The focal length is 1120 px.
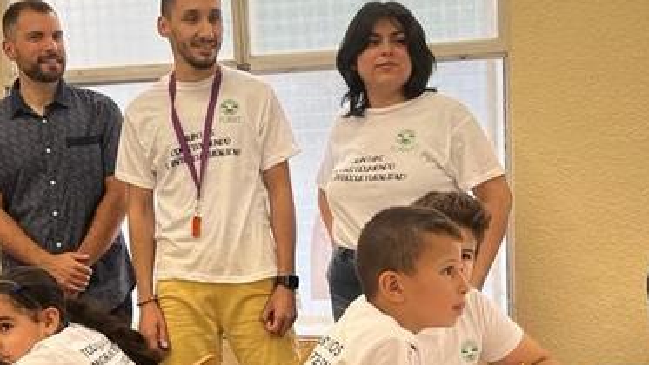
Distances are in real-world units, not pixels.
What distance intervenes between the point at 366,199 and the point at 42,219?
3.23 feet

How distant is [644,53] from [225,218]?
4.42ft

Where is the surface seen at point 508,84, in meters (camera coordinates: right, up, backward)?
(0.57, 0.30, -3.57)

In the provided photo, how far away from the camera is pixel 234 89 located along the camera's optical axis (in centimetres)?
314

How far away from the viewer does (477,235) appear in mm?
2604

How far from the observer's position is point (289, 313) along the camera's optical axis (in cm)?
305

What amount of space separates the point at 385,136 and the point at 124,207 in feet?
2.77

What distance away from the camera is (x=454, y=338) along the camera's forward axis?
7.71ft

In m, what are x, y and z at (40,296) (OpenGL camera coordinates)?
(-0.57, -0.23, -2.19)

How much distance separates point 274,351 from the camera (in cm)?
305

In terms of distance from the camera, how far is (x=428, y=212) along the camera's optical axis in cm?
193

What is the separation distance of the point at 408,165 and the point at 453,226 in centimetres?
105

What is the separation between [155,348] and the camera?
301 cm

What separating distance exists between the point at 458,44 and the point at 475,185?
0.81m

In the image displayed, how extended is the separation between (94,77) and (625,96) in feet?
5.93

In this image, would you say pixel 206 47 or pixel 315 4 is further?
pixel 315 4

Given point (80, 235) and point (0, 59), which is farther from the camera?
point (0, 59)

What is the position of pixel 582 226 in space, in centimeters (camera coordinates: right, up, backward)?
(78, -14, -345)

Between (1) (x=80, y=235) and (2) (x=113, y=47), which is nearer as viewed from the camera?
(1) (x=80, y=235)

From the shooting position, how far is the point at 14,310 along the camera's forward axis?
2152 millimetres

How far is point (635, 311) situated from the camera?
3416 millimetres
